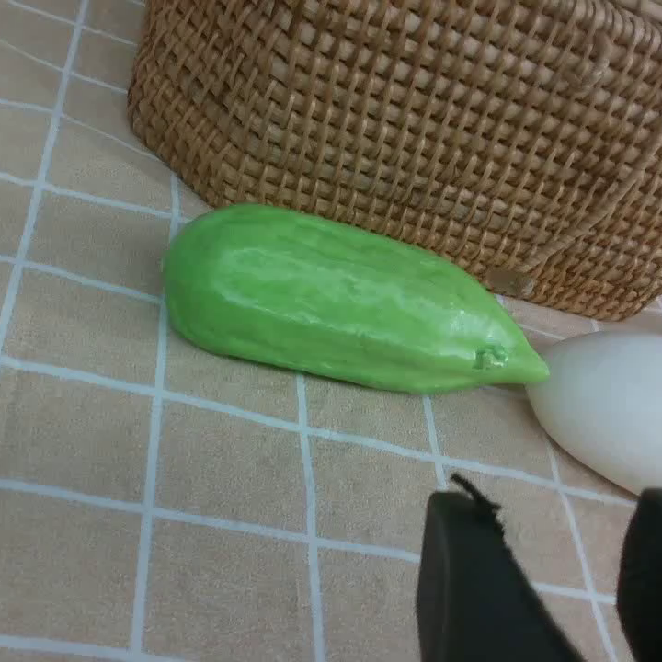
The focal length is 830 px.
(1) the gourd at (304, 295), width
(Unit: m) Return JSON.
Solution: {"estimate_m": 0.047}
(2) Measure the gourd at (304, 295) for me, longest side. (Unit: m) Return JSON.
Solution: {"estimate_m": 0.118}
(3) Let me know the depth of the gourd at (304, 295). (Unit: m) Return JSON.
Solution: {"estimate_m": 0.241}
